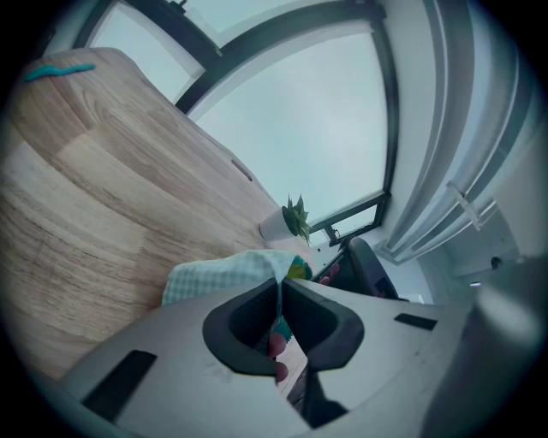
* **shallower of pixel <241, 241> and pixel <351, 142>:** Pixel <241, 241>.
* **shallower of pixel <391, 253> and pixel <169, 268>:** Pixel <169, 268>.
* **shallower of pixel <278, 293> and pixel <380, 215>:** Pixel <278, 293>.
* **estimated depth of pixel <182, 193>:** 215mm.
